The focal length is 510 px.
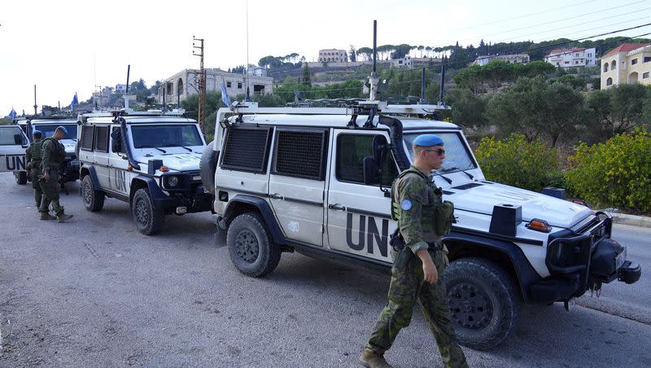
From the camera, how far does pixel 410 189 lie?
354cm

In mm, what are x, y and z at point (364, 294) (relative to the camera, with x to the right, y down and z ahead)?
(444, 1242, 5785)

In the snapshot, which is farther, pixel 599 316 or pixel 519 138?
pixel 519 138

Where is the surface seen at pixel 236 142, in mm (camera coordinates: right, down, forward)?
(-1111, -523, 6406)

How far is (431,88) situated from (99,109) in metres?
34.3

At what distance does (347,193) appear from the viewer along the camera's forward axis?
5.12 metres

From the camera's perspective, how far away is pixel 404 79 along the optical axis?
4734cm

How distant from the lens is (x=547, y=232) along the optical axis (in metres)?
3.98

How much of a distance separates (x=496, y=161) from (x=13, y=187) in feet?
47.1

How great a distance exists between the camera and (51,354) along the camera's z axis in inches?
169

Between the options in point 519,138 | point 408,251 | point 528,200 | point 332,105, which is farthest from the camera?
point 519,138

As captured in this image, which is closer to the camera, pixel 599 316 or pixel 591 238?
pixel 591 238

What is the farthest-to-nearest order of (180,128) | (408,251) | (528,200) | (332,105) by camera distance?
(180,128) > (332,105) > (528,200) > (408,251)

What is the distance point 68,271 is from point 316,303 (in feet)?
11.4

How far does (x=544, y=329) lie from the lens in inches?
188

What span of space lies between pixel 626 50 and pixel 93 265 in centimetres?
8699

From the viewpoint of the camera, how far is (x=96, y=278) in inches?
253

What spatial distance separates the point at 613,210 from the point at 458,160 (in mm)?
7208

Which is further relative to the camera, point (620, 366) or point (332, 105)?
point (332, 105)

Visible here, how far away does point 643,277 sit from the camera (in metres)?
6.38

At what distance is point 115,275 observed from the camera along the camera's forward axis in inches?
258

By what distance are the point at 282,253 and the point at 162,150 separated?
3738mm

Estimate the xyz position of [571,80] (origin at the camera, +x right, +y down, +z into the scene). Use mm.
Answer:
(26072, -10989, 54406)
